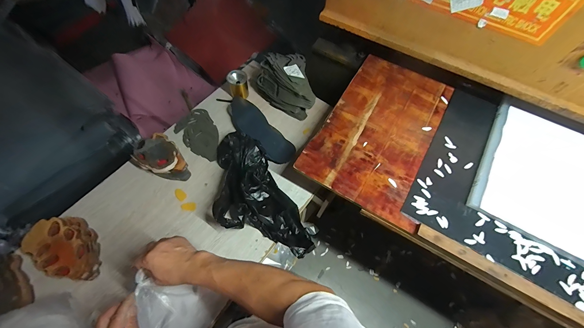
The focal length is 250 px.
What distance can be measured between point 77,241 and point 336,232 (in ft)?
3.89

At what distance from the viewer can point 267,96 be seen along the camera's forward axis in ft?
3.24

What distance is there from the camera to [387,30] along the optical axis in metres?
0.80

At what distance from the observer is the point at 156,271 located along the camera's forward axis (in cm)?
45.1

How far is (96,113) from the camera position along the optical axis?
3.861 ft

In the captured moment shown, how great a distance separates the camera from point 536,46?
2.141 feet

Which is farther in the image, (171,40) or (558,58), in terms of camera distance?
(171,40)

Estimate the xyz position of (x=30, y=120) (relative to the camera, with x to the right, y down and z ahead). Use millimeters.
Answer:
(-1093, -182, 1043)

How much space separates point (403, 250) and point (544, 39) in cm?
119.8

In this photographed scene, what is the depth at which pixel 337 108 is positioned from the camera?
2.711ft

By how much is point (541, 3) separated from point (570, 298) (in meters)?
0.70

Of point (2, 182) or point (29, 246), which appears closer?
point (29, 246)

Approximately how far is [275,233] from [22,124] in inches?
45.99

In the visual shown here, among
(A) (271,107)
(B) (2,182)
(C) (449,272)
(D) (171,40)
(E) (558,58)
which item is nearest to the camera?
(E) (558,58)

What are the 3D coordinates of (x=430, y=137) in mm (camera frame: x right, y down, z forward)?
(436, -85, 787)

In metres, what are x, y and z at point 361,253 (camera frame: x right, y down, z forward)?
(0.417, 0.538, 1.506)

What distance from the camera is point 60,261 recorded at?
2.153ft

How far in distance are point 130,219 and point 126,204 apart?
7.5cm

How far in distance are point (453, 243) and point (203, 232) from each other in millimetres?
690

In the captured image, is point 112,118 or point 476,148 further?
point 112,118

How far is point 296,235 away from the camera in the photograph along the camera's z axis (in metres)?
0.74

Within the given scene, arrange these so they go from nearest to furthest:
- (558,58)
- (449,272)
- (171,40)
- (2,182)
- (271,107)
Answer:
(558,58) < (271,107) < (2,182) < (449,272) < (171,40)

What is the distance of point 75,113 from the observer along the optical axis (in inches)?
44.25
